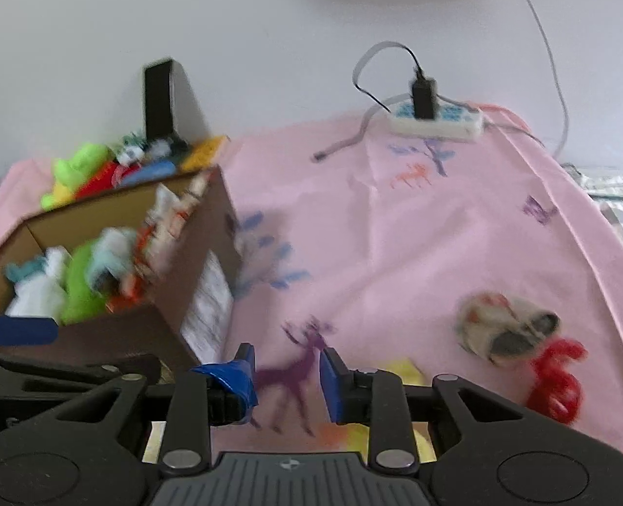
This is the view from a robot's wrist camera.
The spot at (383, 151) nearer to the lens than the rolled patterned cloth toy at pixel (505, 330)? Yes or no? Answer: no
